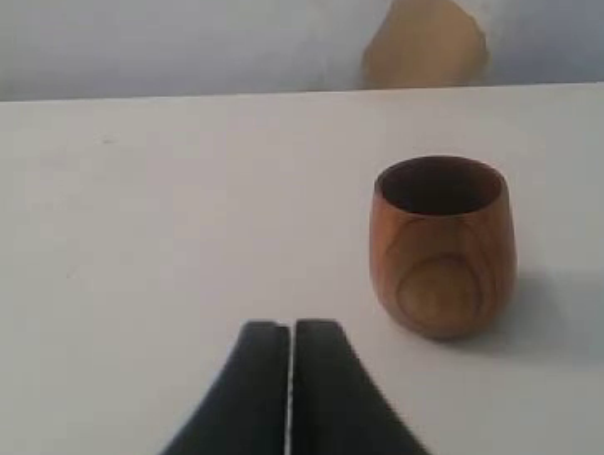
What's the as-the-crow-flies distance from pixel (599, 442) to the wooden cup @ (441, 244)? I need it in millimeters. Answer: 106 millimeters
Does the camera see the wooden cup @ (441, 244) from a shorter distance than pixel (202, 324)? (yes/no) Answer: yes
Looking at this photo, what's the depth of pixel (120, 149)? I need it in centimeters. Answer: 67.4 centimeters
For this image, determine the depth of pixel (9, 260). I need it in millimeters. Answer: 530 millimeters
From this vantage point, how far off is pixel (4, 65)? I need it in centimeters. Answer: 80.6 centimeters
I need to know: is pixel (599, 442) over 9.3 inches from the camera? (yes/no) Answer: yes
